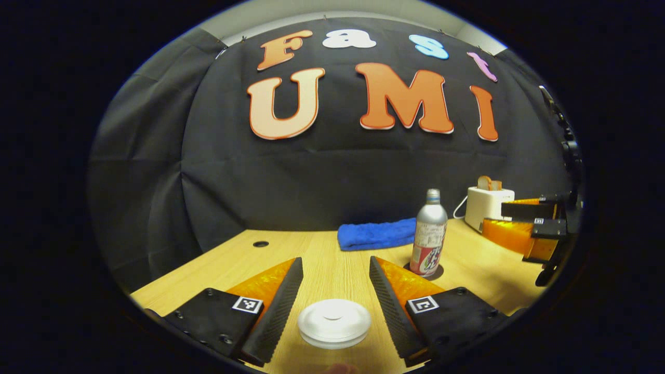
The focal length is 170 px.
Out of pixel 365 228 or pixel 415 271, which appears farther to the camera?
pixel 365 228

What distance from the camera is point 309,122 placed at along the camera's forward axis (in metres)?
0.529

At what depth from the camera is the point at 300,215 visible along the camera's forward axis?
624mm

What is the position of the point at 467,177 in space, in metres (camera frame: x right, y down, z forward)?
(0.520, -0.052, 0.490)

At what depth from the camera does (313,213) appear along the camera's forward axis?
24.25 inches

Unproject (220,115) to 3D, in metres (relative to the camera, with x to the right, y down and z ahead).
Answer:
(-0.474, -0.356, 0.512)

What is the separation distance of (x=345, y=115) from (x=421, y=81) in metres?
0.342

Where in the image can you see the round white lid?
(334, 322)

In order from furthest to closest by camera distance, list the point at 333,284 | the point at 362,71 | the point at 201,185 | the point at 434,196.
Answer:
the point at 201,185
the point at 362,71
the point at 333,284
the point at 434,196

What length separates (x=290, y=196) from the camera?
0.607m

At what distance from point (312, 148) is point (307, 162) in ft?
0.190

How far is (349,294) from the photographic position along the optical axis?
9.97 inches

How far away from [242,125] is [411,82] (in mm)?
664

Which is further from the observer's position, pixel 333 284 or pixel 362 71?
pixel 362 71

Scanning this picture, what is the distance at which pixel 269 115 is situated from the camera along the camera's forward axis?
1.748ft

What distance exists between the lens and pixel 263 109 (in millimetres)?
526

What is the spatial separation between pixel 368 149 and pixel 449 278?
0.482 meters

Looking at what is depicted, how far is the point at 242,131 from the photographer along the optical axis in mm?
543
